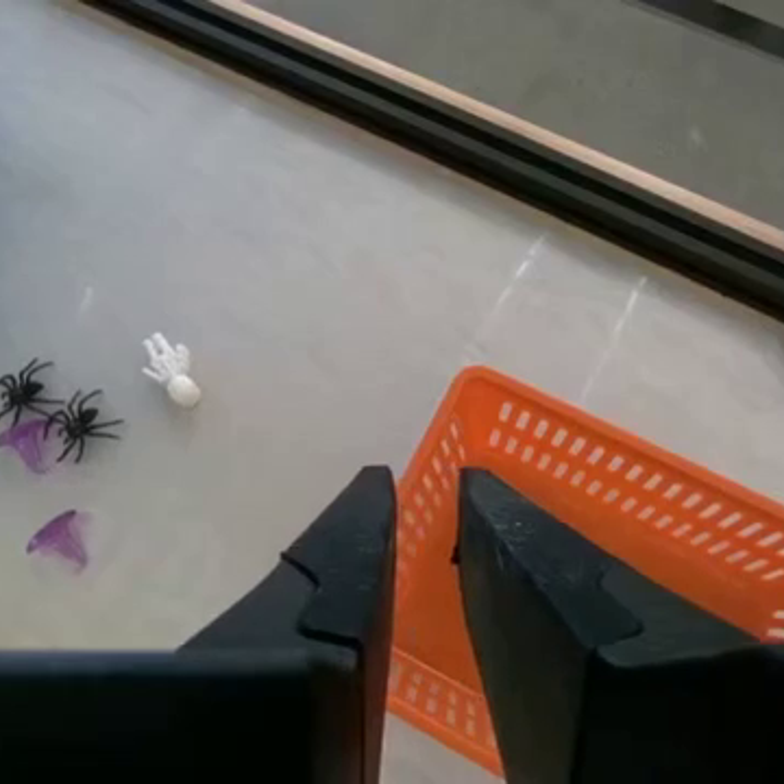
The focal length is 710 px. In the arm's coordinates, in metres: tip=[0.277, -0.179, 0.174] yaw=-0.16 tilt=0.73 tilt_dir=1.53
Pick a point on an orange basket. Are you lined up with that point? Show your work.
Orange basket: pixel (728, 547)
Spot straight below the gripper: (452, 599)
Offset right in the image ≈ 0.101 m
Offset up in the image ≈ 0.016 m
Image right, in the arm's axes = (cos(yaw), sin(yaw)) = (cos(-0.16), sin(-0.16)) = (0.987, -0.159)
Image up, in the arm's axes = (-sin(yaw), cos(yaw)) = (0.159, 0.987)
Move = offset right × image right + offset up × image up = 0.101 × (0.987, -0.159) + 0.016 × (0.159, 0.987) = (0.102, 0.000) m
Goal = tip + move = (0.277, -0.179) + (0.102, 0.000) = (0.379, -0.179) m
Distance to move = √(0.102² + 0.000²) = 0.102 m
Lined up (within 0.02 m)? 0.102 ≥ 0.02, so no
